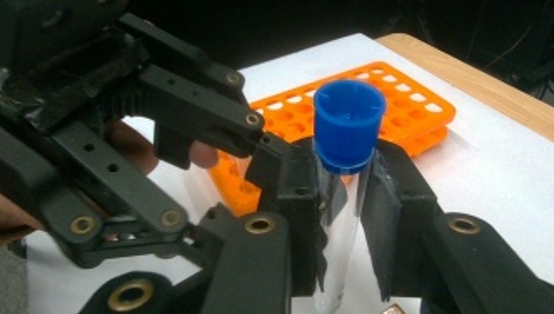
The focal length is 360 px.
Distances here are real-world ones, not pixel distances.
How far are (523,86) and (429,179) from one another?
143.9 cm

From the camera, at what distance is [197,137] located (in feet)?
0.519

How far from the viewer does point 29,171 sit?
0.351ft

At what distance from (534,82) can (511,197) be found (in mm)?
1459

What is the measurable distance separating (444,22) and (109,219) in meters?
1.641

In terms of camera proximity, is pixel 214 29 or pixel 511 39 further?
pixel 511 39

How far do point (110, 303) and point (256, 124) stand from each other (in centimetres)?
9.6

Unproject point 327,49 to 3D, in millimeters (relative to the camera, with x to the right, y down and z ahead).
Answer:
(81, -169, 561)

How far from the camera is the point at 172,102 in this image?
135mm

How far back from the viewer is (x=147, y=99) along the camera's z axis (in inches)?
5.79

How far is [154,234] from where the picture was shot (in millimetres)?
111

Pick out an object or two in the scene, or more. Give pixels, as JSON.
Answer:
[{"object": "clear blue-capped tube", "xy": [339, 201]}]

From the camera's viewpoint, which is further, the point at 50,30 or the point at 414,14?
the point at 414,14

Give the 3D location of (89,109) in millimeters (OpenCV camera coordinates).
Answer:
(-66, -17, 133)

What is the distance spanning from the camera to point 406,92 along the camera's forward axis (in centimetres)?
37.6

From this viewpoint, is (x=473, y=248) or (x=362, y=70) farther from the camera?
(x=362, y=70)

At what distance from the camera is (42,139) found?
11.6 centimetres

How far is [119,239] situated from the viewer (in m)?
0.111
